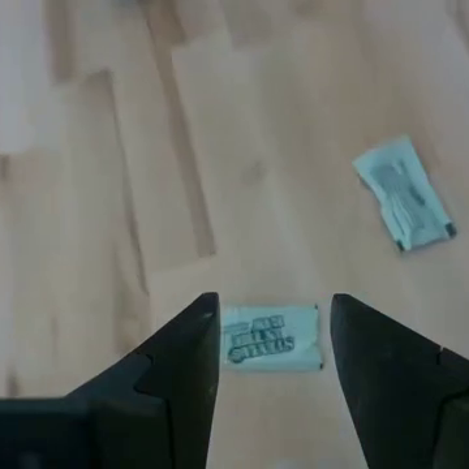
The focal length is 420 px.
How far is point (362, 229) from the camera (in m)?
0.226
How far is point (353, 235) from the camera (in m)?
0.226
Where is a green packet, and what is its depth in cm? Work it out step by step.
Position in the image: (270, 332)
Edges: (270, 306), (270, 370)
Apparent size = 370 - 306 = 64 px
True size: about 3.1 cm
Distance from the camera = focal length * true size / apparent size = 420 * 3.1 / 64 = 20.3 cm
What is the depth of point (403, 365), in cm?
6.9
